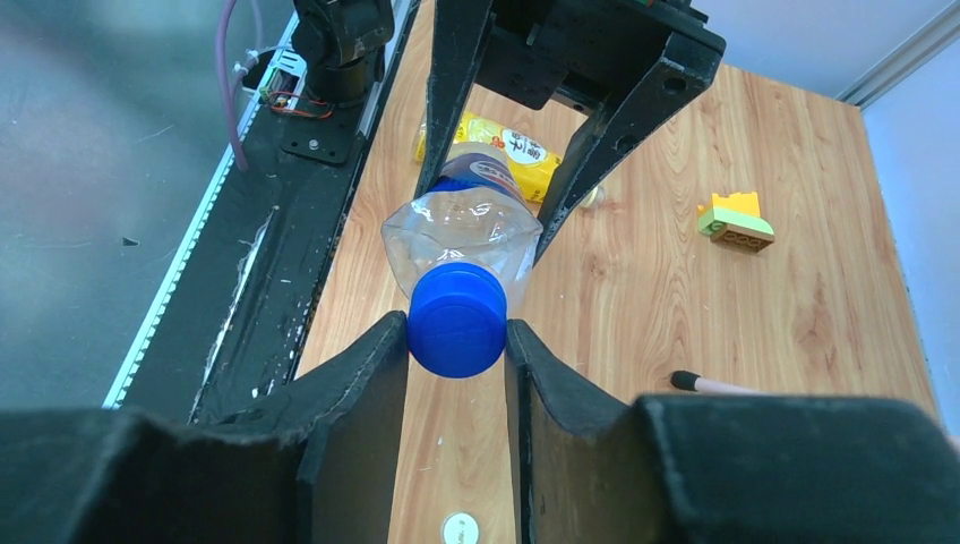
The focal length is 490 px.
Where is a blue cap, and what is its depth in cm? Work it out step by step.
Pixel: (457, 300)
Edge pixels: (457, 262), (457, 376)
Span in pixels = 376 - 262 = 114 px
Real span ~ 3.4 cm
Depth = focal length * real span / span in pixels = 490 * 3.4 / 114 = 14.6 cm
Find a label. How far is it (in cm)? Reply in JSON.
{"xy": [468, 172], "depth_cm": 23.8}
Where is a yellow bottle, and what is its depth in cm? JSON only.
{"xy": [531, 161], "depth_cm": 51.4}
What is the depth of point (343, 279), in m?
0.472
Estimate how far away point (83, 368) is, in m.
0.391
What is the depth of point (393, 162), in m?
0.539
